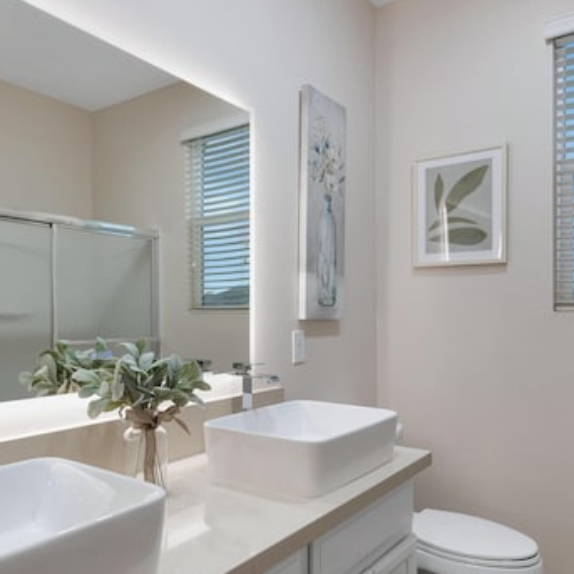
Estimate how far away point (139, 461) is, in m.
1.168
